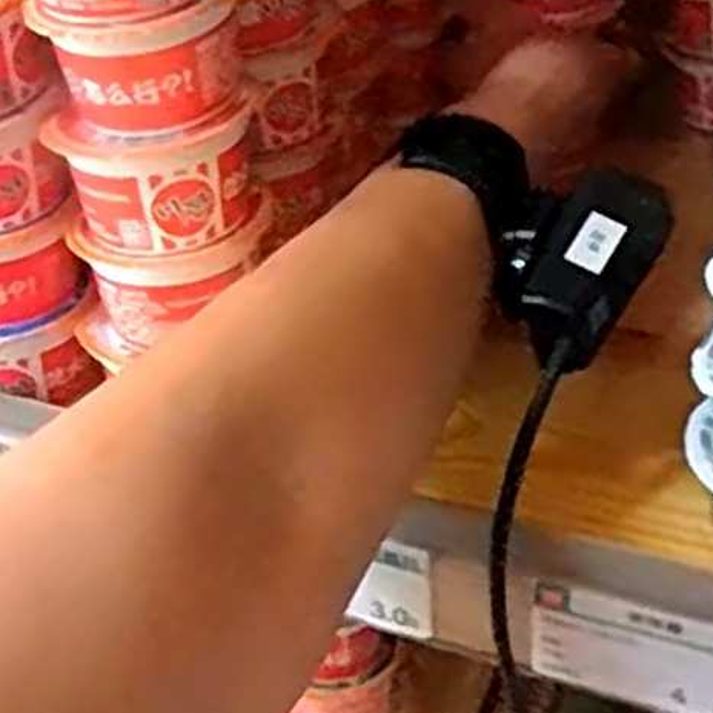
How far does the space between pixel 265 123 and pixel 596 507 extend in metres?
0.18

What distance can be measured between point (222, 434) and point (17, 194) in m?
0.17

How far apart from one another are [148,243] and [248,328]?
0.323 feet

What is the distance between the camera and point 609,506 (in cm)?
39.5

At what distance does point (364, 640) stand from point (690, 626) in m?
0.25

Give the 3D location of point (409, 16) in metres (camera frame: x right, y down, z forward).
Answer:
(0.026, -0.166, 0.542)

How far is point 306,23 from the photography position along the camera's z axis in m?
0.42

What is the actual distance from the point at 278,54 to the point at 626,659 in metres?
0.24

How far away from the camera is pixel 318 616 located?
0.28 meters

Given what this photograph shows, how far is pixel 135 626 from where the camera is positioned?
0.23 meters

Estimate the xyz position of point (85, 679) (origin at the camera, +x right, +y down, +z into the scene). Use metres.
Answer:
(-0.051, 0.059, 0.213)

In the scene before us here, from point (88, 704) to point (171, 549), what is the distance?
3.9cm

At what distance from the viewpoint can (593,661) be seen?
1.247ft

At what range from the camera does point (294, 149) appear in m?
0.45

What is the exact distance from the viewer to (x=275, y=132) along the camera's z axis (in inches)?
17.29

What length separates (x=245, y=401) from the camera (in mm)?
276

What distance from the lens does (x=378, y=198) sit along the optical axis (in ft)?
1.19

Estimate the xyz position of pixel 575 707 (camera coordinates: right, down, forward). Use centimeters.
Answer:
(12.0, 19.6, 69.8)

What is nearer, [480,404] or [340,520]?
[340,520]
